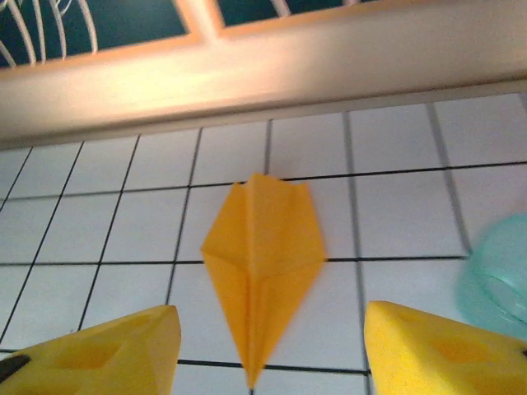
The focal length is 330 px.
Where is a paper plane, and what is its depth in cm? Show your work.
Position in the image: (262, 256)
Edge pixels: (201, 246), (302, 299)
Span in the image = sqrt((302 - 201)^2 + (299 - 246)^2) = 114 px
Real span: about 11.5 cm
Depth = focal length * real span / span in the image = 330 * 11.5 / 114 = 33.3 cm
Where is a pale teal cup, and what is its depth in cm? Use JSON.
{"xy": [502, 276], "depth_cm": 28.5}
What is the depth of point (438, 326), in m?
0.072
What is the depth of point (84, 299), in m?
0.369
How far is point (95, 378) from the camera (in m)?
0.057
